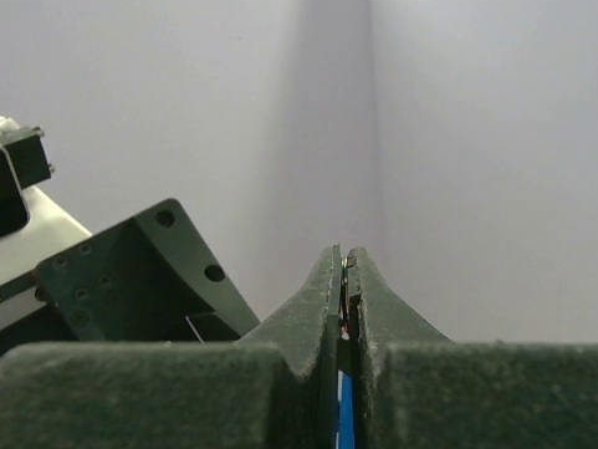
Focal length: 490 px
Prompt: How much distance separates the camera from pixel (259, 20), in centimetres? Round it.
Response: Somewhere near 77 centimetres.

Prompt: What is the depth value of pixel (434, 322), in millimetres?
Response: Looks like 908 millimetres.

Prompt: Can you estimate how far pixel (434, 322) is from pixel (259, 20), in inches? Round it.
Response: Somewhere around 24 inches.

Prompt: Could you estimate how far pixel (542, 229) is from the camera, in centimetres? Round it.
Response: 71 centimetres from the camera.

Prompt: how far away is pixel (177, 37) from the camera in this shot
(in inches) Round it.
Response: Roughly 28 inches.

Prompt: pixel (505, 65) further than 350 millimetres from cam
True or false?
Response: True

